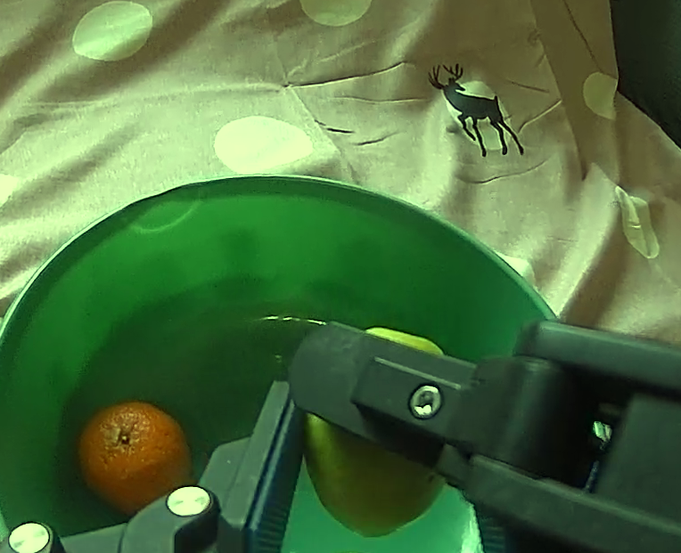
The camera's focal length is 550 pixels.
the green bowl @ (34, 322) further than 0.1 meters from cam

Yes

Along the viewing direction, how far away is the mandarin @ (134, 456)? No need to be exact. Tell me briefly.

I'd say 0.18 meters.

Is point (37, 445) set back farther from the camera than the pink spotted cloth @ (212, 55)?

No

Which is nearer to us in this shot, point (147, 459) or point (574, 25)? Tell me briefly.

Point (147, 459) is the nearer one.

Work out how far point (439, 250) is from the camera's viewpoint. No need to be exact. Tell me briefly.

Roughly 0.23 meters from the viewpoint.

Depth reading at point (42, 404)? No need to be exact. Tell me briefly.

It's about 0.17 meters away.

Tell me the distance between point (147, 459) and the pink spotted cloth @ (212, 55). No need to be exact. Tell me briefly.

I get 0.35 meters.

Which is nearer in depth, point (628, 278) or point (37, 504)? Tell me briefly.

The nearer one is point (37, 504).

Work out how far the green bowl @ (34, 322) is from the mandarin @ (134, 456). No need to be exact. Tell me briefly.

Looks like 0.06 meters.

